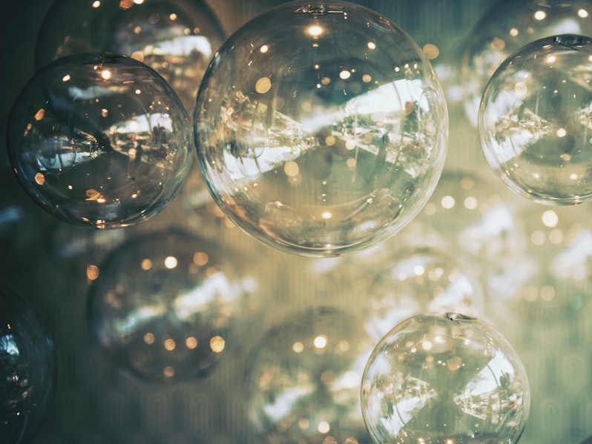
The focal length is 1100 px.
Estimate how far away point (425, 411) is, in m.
0.582
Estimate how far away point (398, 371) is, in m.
0.592
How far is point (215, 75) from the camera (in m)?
0.526
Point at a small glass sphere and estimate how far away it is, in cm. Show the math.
Location: (99, 141)
Endpoints: (13, 108), (187, 172)
Size in the image = sqrt((187 - 13)^2 + (172 - 108)^2) = 185 px
Actual size ≈ 10.0 cm
Depth = focal length * actual size / size in the image = 1100 * 10.0 / 185 = 59.5 cm
